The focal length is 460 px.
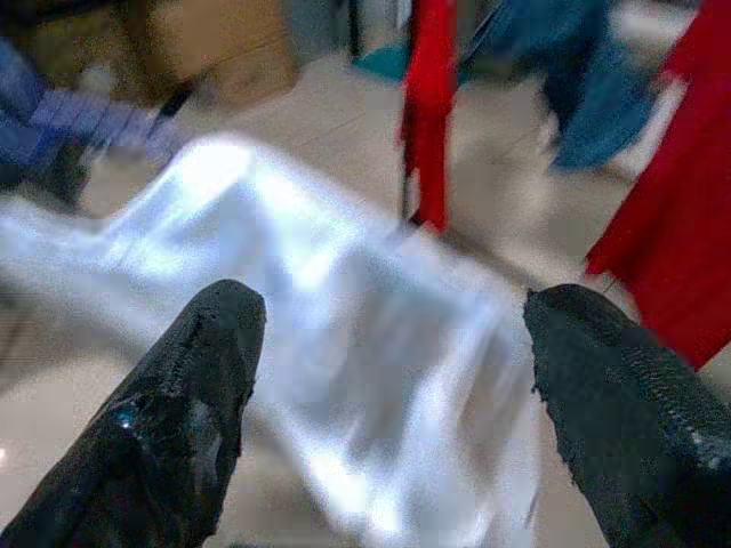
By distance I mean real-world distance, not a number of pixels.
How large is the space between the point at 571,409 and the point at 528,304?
2.7cm

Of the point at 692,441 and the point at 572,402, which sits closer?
the point at 692,441

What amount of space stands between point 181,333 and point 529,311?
0.072 metres

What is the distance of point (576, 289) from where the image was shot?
9.1 cm

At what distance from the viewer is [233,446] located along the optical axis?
75mm

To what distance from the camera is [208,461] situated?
2.64 inches

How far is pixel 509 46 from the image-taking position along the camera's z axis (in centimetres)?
68.9

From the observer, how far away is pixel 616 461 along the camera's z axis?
0.228 feet

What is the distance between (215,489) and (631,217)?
896 millimetres

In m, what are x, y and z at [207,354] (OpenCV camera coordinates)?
(-0.025, 0.014, 0.073)

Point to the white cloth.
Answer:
(344, 343)

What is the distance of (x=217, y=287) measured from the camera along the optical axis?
0.094 m

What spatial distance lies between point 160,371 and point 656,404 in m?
0.070

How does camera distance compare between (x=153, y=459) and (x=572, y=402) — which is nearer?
(x=153, y=459)

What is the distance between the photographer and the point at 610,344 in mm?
73

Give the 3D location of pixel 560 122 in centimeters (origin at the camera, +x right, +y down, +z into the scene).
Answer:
(31.2, -23.3, 73.2)

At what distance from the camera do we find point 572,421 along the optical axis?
0.082 metres
